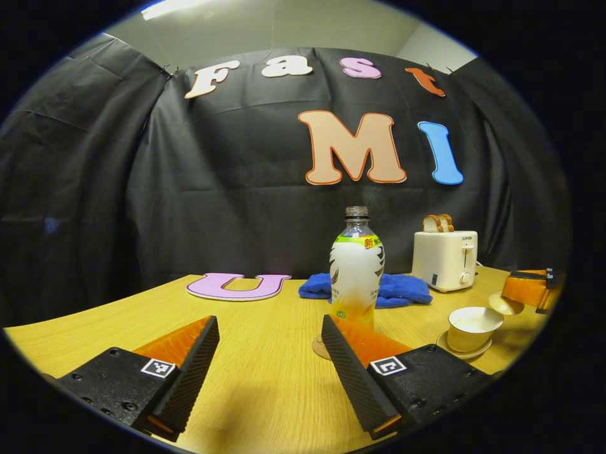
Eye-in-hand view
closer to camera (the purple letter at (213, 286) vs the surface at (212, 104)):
the purple letter at (213, 286)
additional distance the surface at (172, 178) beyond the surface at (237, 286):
0.136 metres
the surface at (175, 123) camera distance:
0.684 metres
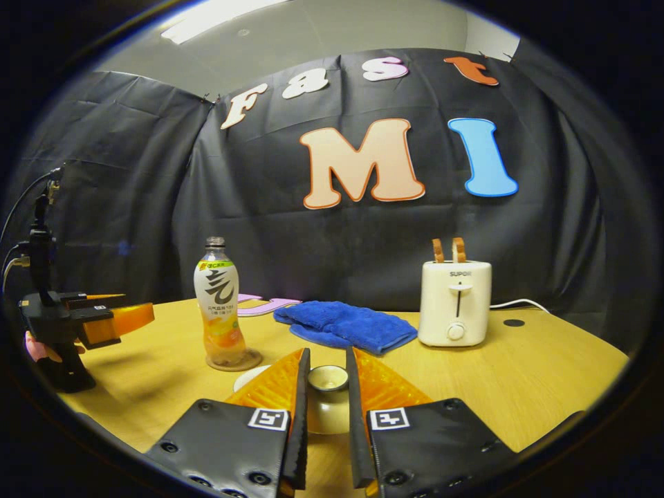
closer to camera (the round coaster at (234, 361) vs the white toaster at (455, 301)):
the round coaster
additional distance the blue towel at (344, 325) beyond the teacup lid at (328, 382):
0.348 metres
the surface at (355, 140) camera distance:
0.693 metres
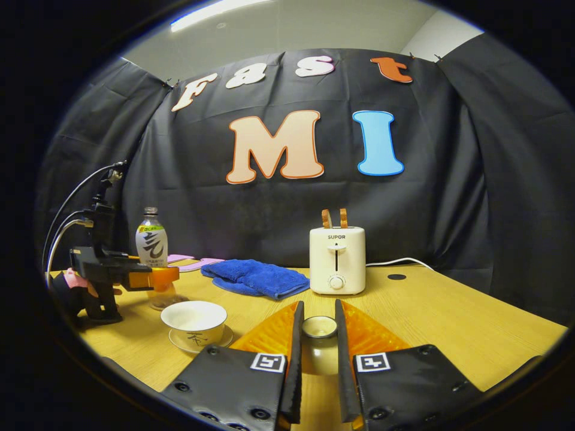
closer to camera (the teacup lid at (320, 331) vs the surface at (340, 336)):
the surface at (340, 336)
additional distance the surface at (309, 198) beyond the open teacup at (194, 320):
0.529 metres
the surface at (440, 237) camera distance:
0.566 metres
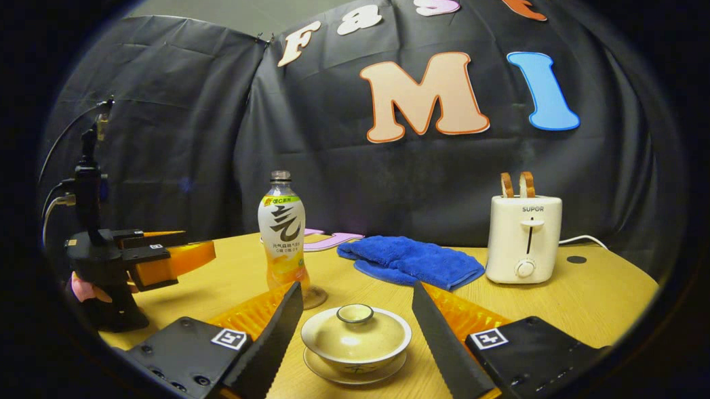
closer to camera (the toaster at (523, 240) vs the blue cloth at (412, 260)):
the toaster
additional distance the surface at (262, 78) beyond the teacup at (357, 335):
0.850 metres
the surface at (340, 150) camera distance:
0.789 metres
